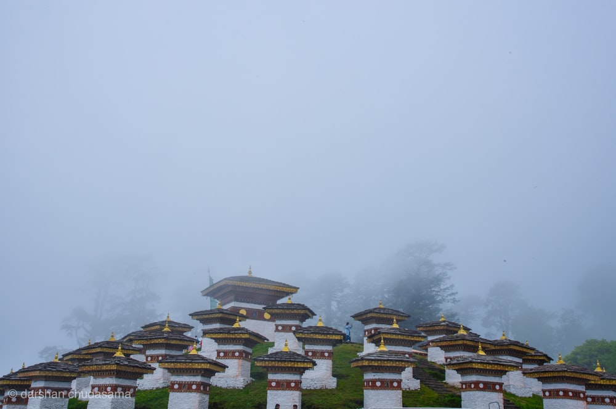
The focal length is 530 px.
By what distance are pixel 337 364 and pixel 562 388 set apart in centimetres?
1235

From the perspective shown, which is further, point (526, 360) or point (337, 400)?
point (526, 360)

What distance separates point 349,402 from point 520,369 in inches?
438

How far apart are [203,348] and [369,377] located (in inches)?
458

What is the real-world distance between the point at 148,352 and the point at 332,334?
1097 cm

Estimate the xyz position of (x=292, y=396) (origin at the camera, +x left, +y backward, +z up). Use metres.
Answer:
(0.72, -25.44, -9.14)

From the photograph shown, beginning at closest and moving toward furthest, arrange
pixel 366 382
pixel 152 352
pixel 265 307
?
pixel 366 382, pixel 152 352, pixel 265 307

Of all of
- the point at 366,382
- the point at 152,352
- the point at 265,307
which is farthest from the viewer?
the point at 265,307

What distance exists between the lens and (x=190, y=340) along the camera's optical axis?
31891 millimetres

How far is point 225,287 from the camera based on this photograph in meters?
43.6

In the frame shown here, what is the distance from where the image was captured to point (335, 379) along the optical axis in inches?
1150

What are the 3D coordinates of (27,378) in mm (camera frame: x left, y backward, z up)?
(15505, -29500, -9616)

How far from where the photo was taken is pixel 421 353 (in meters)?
36.8

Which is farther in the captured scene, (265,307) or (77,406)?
(265,307)

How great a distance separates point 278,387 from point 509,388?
48.0 ft

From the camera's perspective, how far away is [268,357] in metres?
25.8

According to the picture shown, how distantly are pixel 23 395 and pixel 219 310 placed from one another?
470 inches

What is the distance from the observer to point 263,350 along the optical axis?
3666cm

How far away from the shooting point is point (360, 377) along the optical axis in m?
29.9

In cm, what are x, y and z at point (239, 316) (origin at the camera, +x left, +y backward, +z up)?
(450, -3500, -733)

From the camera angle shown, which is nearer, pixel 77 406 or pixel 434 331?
pixel 77 406

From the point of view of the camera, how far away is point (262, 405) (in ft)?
86.5

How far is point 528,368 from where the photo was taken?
100 feet
